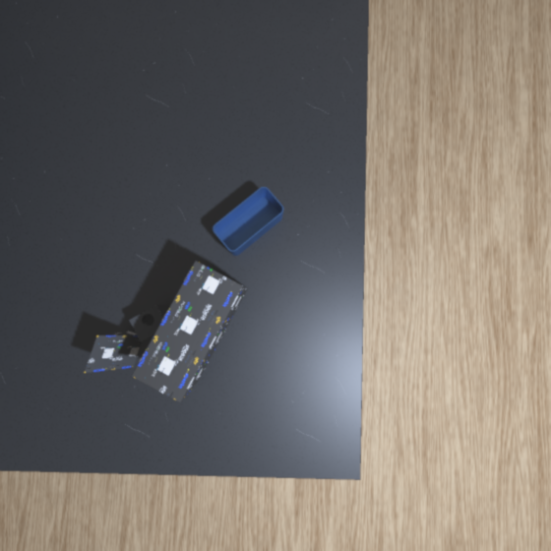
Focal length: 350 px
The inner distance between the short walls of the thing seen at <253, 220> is 14.0 cm.
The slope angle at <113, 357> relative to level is 70 degrees.
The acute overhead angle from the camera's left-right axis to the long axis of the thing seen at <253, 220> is 40 degrees.
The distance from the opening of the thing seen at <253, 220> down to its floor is 6.6 cm.
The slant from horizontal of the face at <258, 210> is 1 degree.
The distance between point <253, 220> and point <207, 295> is 23.8 cm.
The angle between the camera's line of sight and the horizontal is 86 degrees.
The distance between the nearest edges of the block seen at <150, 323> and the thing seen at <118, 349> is 0.9 cm.
